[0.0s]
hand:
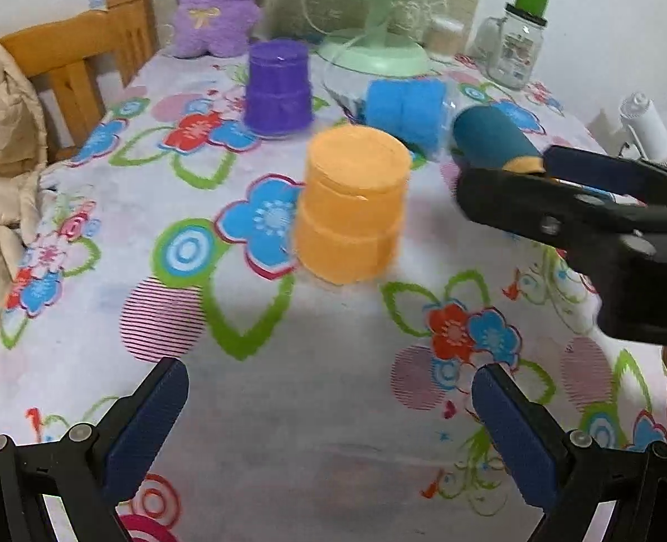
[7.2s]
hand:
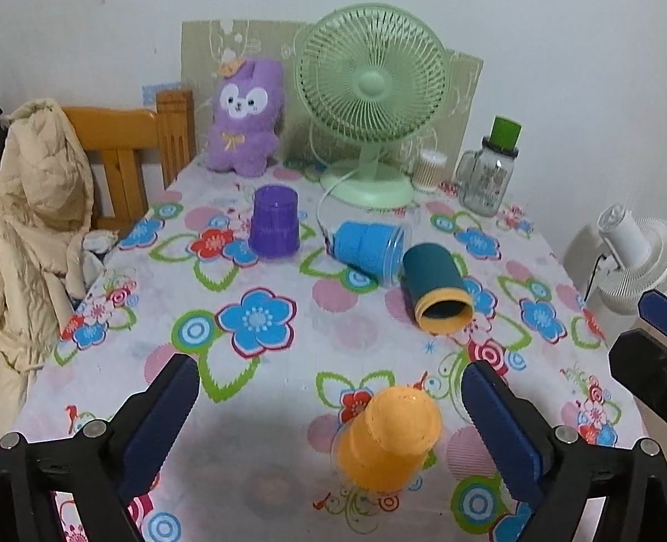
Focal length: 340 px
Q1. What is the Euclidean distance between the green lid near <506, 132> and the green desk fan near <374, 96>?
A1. Just about 27.1 centimeters.

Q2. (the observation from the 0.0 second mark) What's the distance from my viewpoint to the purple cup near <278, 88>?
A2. Approximately 25.4 centimeters.

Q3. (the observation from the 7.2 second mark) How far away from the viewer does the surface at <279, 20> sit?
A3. 50.4 centimeters from the camera.

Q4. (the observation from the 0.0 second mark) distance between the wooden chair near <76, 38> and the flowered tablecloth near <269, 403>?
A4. Straight line: 63.7 centimeters.

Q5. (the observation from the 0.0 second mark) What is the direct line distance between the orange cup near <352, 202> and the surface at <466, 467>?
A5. About 15.3 centimeters apart.

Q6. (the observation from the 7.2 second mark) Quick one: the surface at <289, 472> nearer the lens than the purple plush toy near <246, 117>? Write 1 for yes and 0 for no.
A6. 1

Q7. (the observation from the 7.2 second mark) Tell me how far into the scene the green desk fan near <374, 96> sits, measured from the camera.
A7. Roughly 41.0 centimeters.

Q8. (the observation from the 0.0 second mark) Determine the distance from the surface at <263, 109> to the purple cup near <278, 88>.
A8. Somewhere around 2.4 centimeters.

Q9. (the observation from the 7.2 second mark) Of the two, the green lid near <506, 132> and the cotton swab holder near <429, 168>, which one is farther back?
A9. The cotton swab holder sits farther back.

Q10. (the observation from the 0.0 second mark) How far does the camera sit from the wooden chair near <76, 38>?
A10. It's about 35.2 centimeters away.

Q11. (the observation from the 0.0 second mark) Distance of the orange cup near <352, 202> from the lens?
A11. About 15.8 centimeters from the camera.

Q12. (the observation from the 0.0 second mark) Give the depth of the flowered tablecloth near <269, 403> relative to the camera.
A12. Maybe 16.8 centimeters.

